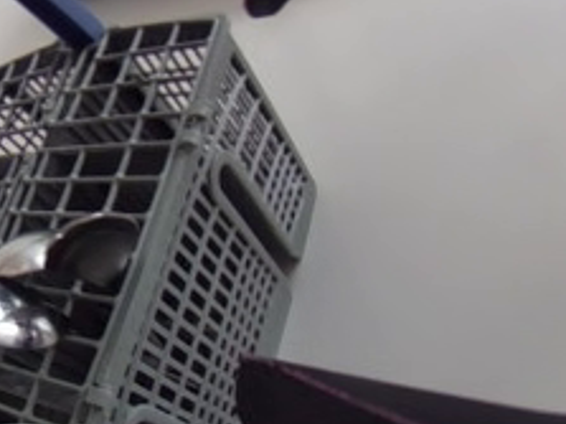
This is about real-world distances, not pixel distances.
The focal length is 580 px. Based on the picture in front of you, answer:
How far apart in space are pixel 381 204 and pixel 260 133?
8.0cm

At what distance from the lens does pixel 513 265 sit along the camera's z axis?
25.1 centimetres

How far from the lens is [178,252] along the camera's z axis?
0.192 metres

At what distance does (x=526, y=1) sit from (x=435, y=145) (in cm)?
12.5

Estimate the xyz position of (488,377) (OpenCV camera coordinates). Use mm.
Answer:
(92, 67, 230)

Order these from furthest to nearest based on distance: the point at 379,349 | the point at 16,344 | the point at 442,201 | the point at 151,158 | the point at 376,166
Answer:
the point at 376,166, the point at 442,201, the point at 379,349, the point at 151,158, the point at 16,344

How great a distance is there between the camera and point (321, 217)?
302 millimetres

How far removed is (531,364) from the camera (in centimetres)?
22.6

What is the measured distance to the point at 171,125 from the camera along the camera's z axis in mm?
200

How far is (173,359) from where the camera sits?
0.196 meters

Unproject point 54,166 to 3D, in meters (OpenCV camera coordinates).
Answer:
(-0.088, -0.018, 0.211)

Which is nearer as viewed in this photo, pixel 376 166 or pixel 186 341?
pixel 186 341

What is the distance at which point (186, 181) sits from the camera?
0.184 m

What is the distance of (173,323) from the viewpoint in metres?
0.188

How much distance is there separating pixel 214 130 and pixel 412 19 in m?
0.204

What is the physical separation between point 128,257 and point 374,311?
0.444 feet

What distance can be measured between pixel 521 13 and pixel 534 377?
21.1 centimetres

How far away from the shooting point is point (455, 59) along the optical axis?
1.055 feet

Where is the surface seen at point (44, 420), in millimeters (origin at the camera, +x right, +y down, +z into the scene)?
(-67, 62, 150)

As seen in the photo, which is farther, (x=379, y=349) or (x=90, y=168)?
(x=379, y=349)

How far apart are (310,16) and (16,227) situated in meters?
0.267

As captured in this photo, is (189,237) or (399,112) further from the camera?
(399,112)

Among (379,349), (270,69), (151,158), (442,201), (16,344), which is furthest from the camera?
(270,69)
